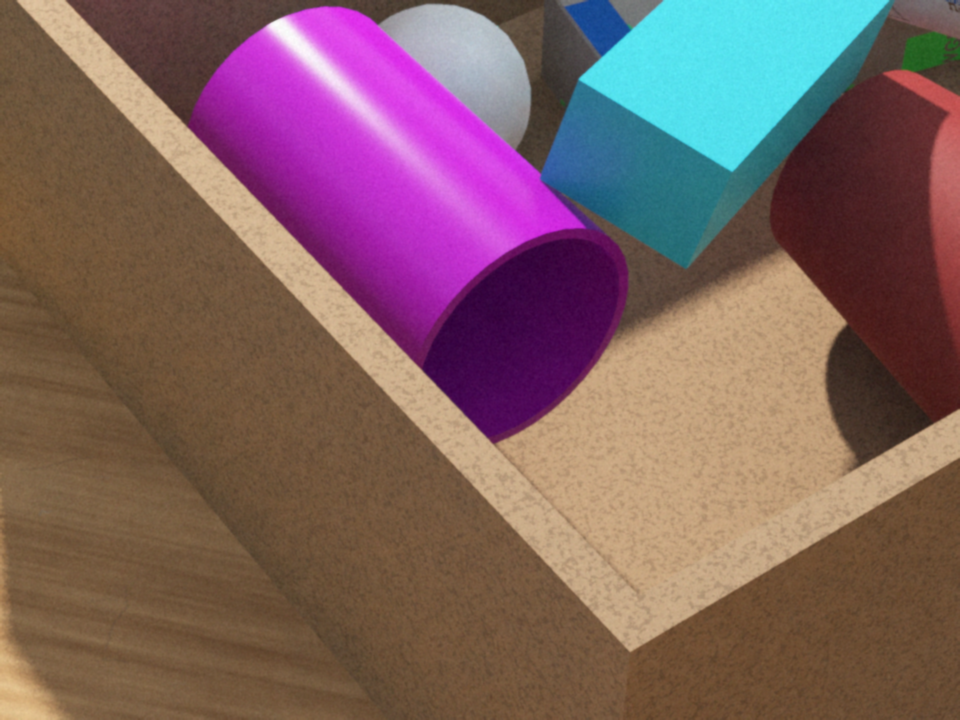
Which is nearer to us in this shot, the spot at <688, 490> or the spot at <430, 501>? the spot at <430, 501>
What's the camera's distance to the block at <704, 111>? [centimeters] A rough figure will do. approx. 56cm
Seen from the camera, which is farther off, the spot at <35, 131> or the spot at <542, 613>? the spot at <35, 131>
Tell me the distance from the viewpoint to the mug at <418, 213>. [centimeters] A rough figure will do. approx. 56cm
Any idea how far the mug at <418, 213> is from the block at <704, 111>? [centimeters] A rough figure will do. approx. 7cm
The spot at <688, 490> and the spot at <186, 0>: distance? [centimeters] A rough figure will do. approx. 20cm
